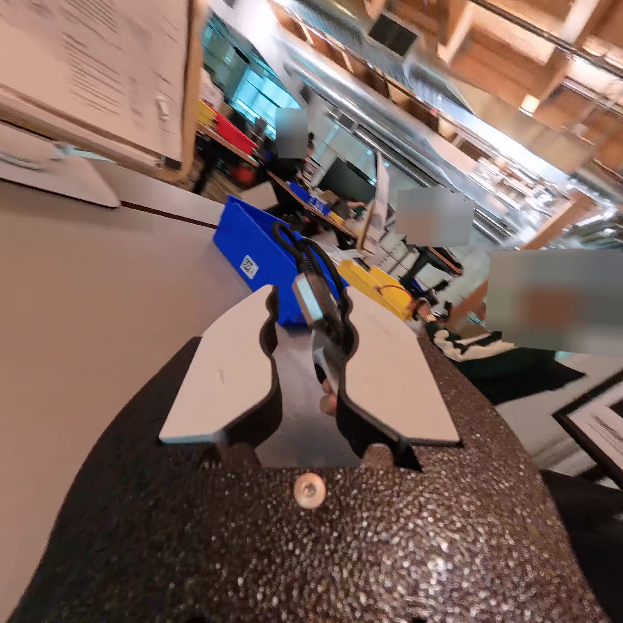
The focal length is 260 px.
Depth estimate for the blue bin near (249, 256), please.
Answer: about 50.4cm
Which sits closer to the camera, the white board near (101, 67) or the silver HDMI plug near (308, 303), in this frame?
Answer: the silver HDMI plug
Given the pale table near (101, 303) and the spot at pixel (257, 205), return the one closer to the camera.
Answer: the pale table near (101, 303)
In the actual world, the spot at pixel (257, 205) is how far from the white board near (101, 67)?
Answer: about 340.9cm
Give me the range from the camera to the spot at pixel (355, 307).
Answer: about 10.8cm
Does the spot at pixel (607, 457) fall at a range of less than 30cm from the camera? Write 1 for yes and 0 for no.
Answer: 0
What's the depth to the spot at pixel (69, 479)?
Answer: about 16.2cm
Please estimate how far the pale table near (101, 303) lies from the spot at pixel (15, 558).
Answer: about 20.6cm
